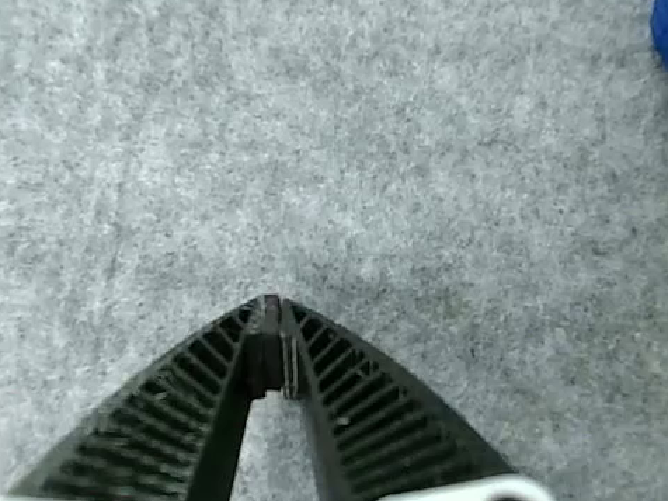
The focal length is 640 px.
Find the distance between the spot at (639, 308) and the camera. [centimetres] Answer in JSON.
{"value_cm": 12.8}
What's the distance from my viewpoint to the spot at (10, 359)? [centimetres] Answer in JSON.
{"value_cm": 13.8}
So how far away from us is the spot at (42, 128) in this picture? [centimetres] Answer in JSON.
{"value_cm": 13.7}
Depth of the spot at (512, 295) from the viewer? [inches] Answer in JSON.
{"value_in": 5.1}
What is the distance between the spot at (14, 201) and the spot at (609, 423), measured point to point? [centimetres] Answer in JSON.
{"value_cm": 13.1}
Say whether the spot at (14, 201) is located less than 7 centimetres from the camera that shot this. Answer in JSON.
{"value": false}
